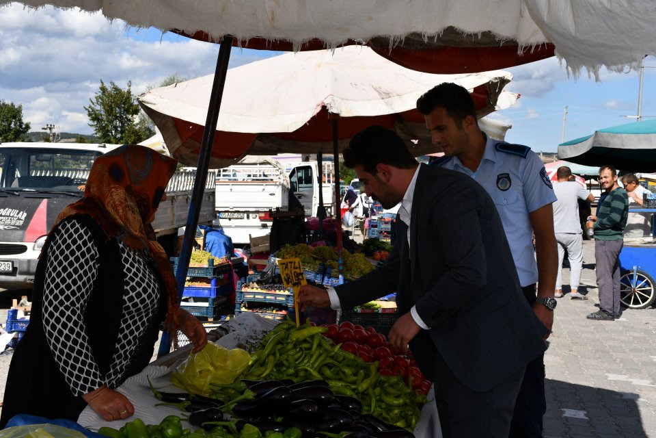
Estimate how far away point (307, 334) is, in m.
2.957
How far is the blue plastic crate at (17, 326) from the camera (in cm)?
628.5
